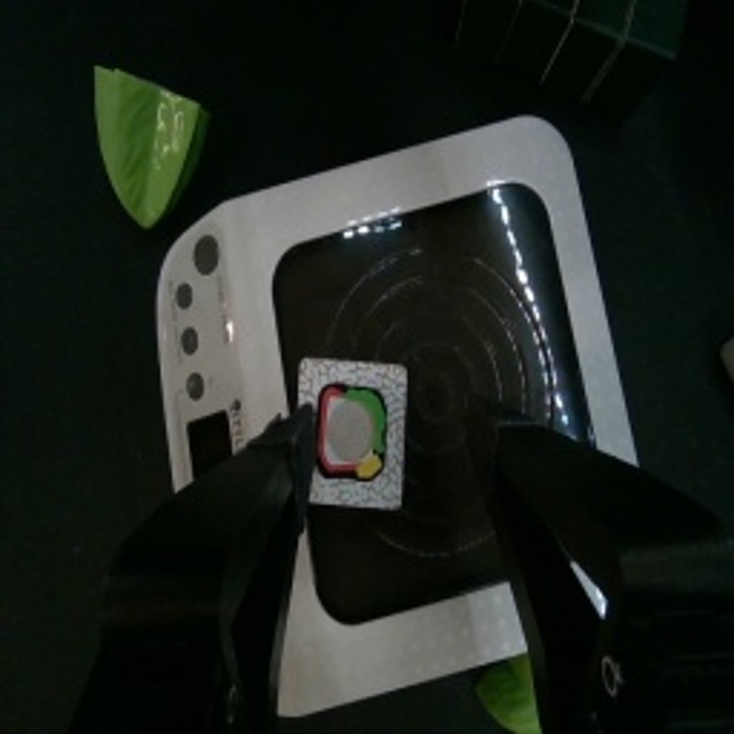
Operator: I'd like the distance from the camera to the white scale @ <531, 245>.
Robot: Around 17.6 centimeters.
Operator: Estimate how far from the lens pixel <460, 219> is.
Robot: Depth: 17.8 centimeters.
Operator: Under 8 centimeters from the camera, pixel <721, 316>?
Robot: no
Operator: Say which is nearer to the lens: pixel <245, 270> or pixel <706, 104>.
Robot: Pixel <245, 270>.
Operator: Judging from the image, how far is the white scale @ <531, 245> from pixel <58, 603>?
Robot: I get 22.1 centimeters.
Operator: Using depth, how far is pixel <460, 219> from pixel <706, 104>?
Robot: My estimate is 12.8 centimeters.
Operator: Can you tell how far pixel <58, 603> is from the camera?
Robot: The depth is 18.4 centimeters.
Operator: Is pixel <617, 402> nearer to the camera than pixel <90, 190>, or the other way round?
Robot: That's pixel <617, 402>.
